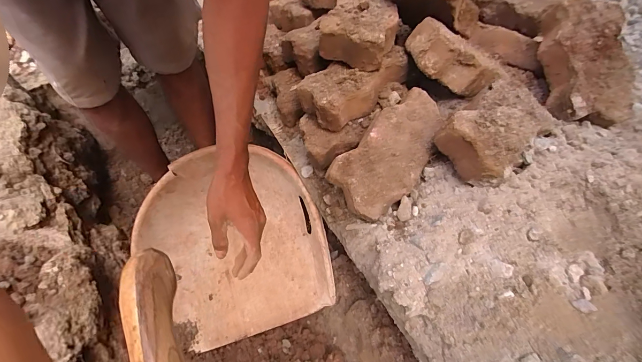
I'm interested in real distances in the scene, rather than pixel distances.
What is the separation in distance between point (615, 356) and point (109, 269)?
802 millimetres

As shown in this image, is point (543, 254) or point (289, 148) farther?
point (289, 148)

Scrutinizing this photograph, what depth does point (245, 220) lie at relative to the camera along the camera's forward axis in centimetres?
41.7

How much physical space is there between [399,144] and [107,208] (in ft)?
2.508

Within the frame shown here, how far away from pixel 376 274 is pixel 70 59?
1.779 ft

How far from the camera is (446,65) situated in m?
0.497

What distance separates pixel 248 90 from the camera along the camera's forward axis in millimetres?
405

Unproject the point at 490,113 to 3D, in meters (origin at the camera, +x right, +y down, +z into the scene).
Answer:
(0.237, -0.094, 0.439)

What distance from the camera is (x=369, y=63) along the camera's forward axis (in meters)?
0.522

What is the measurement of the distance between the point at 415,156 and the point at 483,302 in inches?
8.76

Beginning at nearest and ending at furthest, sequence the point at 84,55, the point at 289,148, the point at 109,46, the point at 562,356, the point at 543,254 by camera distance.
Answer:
the point at 562,356
the point at 543,254
the point at 84,55
the point at 109,46
the point at 289,148

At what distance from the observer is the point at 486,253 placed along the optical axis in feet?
1.375

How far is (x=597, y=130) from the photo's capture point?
51.8 centimetres

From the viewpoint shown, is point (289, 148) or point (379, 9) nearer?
point (379, 9)

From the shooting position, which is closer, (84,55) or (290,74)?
(84,55)

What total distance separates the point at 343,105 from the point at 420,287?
0.301 m

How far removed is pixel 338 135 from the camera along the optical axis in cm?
55.8

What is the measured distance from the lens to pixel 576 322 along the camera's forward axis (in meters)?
0.371

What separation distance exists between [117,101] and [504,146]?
643 millimetres

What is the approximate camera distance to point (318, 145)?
54.9cm

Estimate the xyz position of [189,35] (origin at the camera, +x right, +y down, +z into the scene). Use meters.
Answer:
(-0.240, -0.267, 0.573)

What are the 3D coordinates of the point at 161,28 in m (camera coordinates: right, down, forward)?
(-0.254, -0.242, 0.499)

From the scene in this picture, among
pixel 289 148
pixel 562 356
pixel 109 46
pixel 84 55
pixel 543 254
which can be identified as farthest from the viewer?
pixel 289 148
